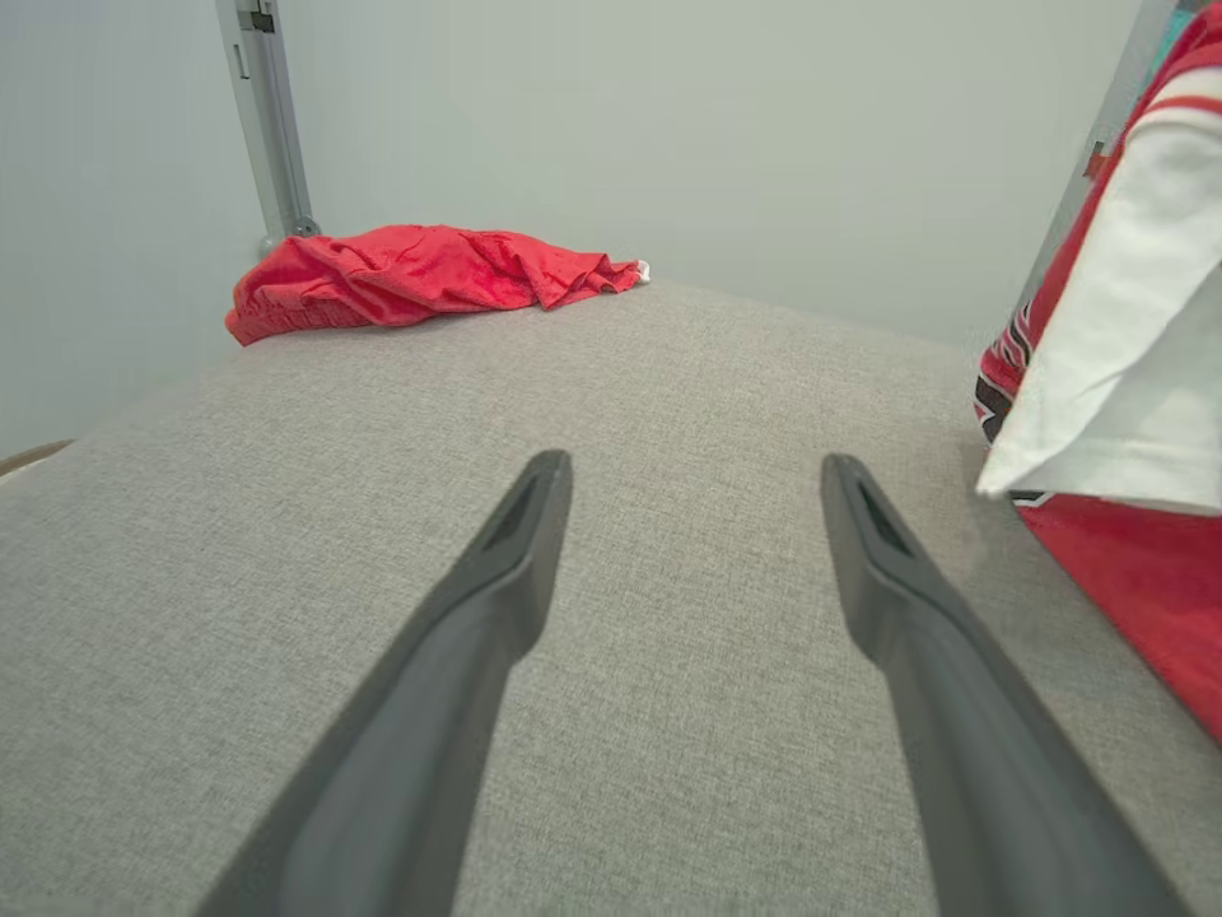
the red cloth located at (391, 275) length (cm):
23.7
